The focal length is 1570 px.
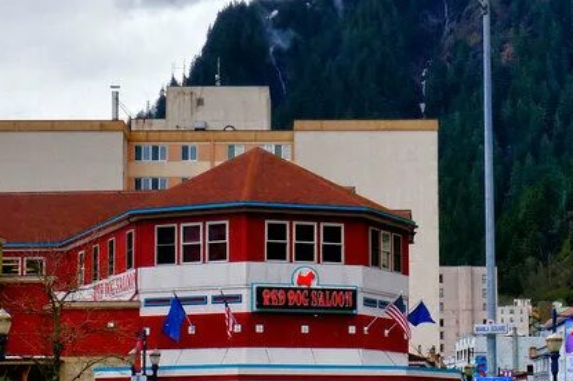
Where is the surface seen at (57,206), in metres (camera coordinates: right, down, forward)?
(-11.49, 0.79, 78.99)

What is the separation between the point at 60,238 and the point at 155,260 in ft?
56.1

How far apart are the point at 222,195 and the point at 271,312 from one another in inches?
195

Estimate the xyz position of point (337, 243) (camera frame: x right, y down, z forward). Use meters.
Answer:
(1.96, 2.03, 60.17)

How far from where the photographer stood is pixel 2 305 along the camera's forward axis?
64.1 meters

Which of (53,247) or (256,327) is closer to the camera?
(256,327)

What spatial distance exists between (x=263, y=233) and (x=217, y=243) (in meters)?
1.78

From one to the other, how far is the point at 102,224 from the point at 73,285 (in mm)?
11438

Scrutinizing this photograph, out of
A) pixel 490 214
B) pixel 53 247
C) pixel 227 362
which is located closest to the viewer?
pixel 490 214

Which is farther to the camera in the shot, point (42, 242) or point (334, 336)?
point (42, 242)

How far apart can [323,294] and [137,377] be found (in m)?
22.4

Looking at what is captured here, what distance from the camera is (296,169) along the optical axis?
6202 centimetres

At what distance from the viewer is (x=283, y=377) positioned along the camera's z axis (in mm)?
56703

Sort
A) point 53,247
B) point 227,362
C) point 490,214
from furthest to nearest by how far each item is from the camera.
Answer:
point 53,247 > point 227,362 > point 490,214

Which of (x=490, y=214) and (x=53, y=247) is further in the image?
(x=53, y=247)

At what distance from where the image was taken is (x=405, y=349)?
2461 inches

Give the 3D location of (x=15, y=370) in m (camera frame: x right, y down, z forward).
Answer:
(-10.72, 7.13, 62.72)

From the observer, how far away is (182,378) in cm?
5674

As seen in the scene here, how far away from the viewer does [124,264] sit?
62.4 meters

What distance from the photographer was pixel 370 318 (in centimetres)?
6023

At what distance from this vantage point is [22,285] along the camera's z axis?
6535 cm

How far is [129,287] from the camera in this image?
61.2m

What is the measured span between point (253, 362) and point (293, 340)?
1998mm
